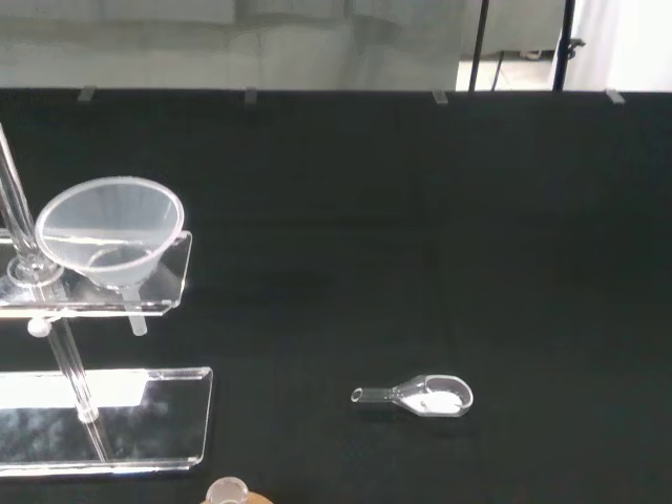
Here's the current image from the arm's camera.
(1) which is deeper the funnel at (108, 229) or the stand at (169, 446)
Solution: the stand
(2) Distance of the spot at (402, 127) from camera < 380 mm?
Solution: no
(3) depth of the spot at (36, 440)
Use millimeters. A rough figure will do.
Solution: 527 mm
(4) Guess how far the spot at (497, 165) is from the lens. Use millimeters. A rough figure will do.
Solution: 867 mm
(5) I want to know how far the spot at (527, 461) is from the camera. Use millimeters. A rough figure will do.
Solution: 532 mm
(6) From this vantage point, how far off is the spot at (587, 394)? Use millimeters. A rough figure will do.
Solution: 586 mm
